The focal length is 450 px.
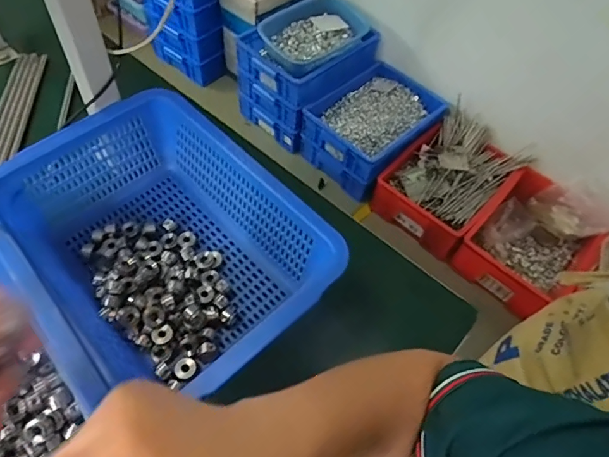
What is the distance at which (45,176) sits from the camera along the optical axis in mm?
471

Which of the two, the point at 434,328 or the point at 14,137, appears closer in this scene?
the point at 434,328

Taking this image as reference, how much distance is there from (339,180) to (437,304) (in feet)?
3.755

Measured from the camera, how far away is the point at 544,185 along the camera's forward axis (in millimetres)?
1539

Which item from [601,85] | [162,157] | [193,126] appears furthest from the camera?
[162,157]

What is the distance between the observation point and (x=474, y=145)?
67.95 inches

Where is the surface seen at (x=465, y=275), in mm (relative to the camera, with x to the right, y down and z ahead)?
(509, 149, 1444)

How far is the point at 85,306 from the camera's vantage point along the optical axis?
1.371 feet

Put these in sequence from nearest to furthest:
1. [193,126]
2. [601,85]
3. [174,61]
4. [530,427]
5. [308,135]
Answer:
[530,427] → [601,85] → [193,126] → [308,135] → [174,61]

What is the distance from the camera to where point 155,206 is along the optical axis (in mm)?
543

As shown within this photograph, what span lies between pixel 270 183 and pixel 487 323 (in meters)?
1.243

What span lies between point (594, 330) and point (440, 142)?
106.2 cm

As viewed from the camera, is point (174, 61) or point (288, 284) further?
point (174, 61)

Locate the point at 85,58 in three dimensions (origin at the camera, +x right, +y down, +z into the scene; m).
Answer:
(-0.214, -0.166, 0.437)

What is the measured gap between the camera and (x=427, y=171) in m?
1.529

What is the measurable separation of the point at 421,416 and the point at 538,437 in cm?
8.4

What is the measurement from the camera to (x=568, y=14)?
0.352 metres

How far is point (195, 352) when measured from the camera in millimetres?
431

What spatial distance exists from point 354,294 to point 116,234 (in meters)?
0.284

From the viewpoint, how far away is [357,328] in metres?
0.554

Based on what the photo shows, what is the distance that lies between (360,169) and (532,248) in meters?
0.622

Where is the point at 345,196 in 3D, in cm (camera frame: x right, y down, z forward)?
(14.8, -11.6, 164.6)

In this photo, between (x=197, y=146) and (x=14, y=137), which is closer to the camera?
(x=197, y=146)
